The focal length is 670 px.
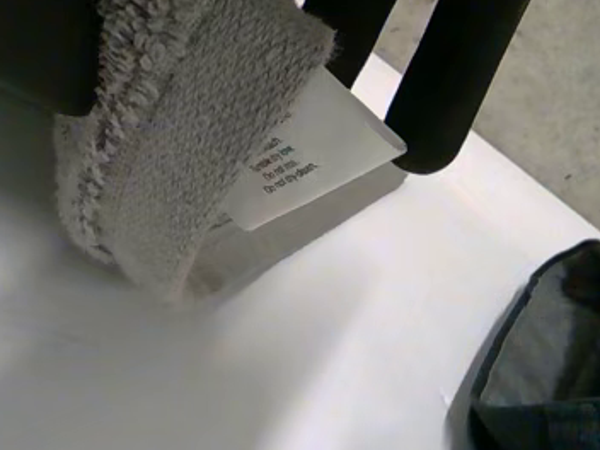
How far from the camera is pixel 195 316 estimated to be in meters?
0.241

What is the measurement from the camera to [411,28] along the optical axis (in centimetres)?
58.5

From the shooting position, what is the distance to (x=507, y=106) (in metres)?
0.576

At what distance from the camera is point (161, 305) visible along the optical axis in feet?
0.773
